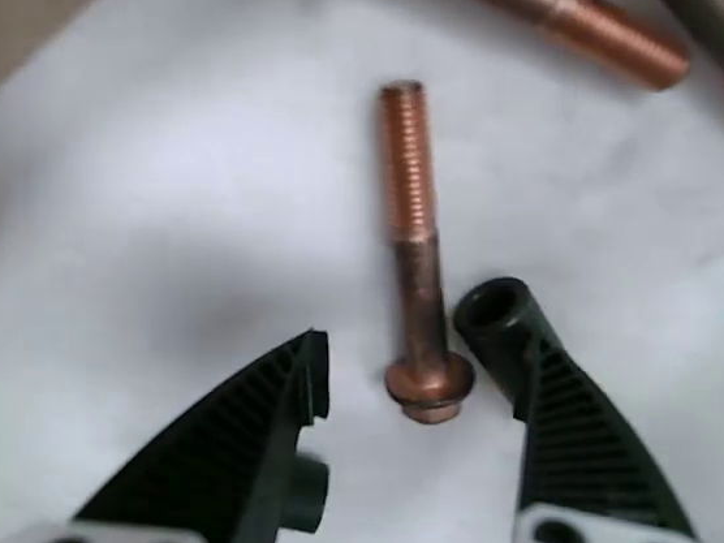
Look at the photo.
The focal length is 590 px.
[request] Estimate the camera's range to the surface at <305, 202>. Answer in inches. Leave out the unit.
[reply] 5.0
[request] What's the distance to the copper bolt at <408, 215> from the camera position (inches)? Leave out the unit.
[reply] 4.7
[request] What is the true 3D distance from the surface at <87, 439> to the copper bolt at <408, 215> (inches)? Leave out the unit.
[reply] 4.2
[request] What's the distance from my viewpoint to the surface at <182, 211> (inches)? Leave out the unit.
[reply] 5.0
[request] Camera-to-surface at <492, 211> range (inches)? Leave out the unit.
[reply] 5.0
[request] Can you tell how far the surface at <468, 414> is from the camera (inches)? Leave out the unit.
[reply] 6.1
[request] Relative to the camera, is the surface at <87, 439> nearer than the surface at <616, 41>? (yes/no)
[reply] no
